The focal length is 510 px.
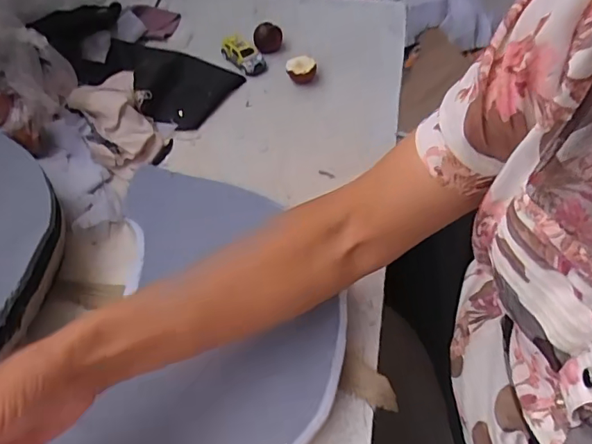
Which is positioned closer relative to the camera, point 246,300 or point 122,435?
point 246,300

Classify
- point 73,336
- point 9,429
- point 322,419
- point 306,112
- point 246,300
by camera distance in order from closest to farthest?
point 9,429, point 73,336, point 246,300, point 322,419, point 306,112

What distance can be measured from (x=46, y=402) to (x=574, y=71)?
31.7cm

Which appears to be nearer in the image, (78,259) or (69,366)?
(69,366)

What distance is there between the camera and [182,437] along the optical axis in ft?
1.315

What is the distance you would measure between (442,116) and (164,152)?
0.341 metres

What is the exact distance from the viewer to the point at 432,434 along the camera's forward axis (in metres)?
0.878

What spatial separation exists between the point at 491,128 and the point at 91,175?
16.00 inches

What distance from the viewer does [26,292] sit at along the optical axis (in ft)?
1.339

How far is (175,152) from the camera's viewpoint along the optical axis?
0.555 m

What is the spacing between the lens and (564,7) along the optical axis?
242 millimetres

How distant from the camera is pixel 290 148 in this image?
0.559 meters

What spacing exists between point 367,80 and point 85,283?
38.4cm

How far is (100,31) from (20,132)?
19.6 centimetres

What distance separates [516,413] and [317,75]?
410 mm

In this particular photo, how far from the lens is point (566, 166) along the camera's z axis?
0.254m

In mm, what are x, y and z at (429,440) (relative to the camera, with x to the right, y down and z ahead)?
(226, 370, 878)

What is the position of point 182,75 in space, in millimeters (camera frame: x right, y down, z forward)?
(-137, -176, 616)

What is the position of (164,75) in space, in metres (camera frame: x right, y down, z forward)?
(-0.157, -0.174, 0.611)

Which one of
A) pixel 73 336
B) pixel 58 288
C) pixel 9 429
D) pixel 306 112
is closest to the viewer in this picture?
pixel 9 429

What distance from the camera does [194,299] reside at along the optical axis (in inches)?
12.86

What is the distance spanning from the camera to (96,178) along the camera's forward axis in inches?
21.10

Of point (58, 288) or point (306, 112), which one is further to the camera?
point (306, 112)
